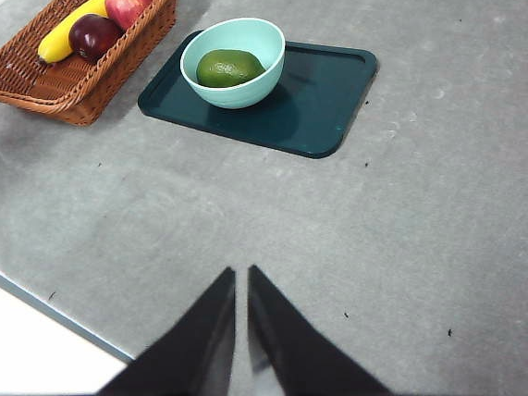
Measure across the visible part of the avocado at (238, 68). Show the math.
True span ≈ 7.6 cm
Endpoints: (197, 68), (264, 68)
Span in the image = 264 - 197 = 67 px
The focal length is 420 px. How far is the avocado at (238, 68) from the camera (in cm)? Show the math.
Depth = focal length · true span / span in the image = 420 · 7.6 / 67 = 47.6 cm
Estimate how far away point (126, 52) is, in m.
0.54
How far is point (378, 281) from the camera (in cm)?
34.1
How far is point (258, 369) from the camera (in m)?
0.10
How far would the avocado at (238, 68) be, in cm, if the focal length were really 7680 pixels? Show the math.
Depth = focal length · true span / span in the image = 7680 · 7.6 / 67 = 871.2 cm
